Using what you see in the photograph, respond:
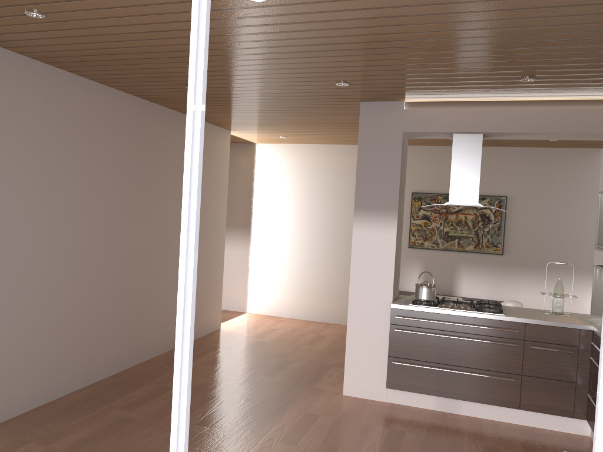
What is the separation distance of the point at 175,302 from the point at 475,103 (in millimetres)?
3837

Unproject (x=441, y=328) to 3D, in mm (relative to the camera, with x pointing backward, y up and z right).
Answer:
(-4469, -879, 1202)

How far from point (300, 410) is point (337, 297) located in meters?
3.55

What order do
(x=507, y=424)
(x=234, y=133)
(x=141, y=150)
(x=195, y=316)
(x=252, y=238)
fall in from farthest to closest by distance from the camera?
(x=252, y=238) → (x=234, y=133) → (x=195, y=316) → (x=141, y=150) → (x=507, y=424)

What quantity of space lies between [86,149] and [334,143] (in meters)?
4.02

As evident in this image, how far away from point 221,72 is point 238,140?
4.04m

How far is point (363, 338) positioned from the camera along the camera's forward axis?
4763 mm

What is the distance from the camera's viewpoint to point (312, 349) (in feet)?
20.8

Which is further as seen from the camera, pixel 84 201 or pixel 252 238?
pixel 252 238

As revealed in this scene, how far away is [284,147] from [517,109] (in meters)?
4.32

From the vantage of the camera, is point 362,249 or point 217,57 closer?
point 217,57

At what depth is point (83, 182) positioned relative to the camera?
449 cm

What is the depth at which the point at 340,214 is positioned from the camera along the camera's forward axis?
25.7ft

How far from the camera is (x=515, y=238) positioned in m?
7.07

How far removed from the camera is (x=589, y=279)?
22.3 ft

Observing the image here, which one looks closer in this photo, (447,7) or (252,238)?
(447,7)

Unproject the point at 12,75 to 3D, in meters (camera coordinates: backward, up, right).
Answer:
(-3.74, 1.08, -2.07)

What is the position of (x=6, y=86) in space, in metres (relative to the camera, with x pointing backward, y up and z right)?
(-3.70, 0.99, -2.09)

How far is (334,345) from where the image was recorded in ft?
21.7

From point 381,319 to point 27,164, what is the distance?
3.17 meters

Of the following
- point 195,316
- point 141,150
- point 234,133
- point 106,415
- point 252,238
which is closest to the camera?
point 106,415

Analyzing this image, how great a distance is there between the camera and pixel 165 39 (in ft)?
10.7

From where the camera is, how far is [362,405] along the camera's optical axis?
4602 millimetres
